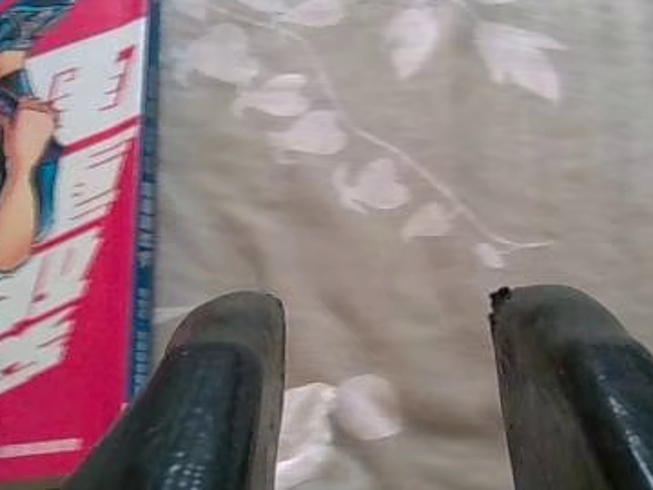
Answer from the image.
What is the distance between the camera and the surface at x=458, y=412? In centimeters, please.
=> 21.6cm
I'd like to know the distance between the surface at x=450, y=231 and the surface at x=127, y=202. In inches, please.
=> 4.1in
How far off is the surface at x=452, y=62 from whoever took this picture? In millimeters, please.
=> 282mm
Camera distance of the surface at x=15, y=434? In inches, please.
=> 7.9in
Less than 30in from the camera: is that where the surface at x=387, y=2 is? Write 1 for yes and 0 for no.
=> 1
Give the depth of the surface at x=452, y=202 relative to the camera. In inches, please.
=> 9.9in
